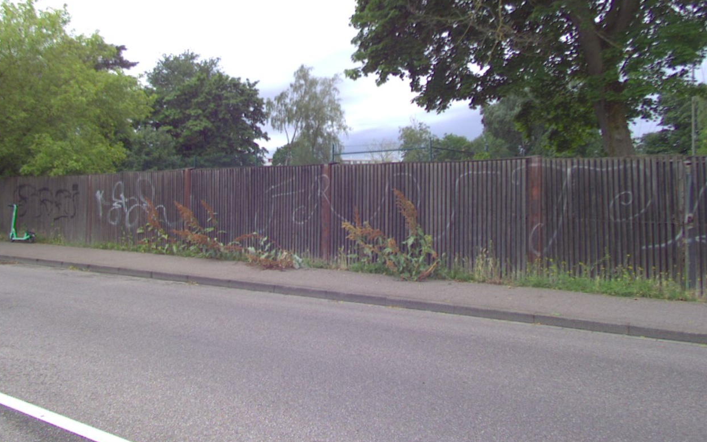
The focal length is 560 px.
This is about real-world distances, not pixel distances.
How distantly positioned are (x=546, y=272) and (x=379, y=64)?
31.1 feet

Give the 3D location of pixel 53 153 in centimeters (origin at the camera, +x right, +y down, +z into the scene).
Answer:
(-890, -192, 1564)

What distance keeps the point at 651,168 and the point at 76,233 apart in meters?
14.2

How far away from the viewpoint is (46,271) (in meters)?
11.4

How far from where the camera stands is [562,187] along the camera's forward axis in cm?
955

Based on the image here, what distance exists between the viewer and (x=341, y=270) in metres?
11.0

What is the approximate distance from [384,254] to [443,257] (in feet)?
3.34

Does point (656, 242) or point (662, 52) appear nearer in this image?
point (656, 242)

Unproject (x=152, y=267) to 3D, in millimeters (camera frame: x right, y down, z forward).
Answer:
(-4104, 953, 11202)

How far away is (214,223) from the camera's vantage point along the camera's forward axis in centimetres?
1265

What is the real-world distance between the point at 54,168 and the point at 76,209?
2096mm

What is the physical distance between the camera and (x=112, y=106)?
19093 millimetres

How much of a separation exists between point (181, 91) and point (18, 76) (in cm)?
4862

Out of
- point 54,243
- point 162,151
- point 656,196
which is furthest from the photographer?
point 162,151

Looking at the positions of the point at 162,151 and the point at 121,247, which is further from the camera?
the point at 162,151

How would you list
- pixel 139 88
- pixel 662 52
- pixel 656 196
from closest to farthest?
pixel 656 196, pixel 662 52, pixel 139 88

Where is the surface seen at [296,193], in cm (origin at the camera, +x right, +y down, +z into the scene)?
(-123, -57, 1193)

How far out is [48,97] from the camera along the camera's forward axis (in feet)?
59.7

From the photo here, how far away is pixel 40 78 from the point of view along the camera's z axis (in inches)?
717

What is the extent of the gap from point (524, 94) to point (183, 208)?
10.3 m

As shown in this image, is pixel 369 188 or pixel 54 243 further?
pixel 54 243

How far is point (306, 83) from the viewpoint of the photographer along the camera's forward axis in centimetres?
7829

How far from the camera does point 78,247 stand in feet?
49.3
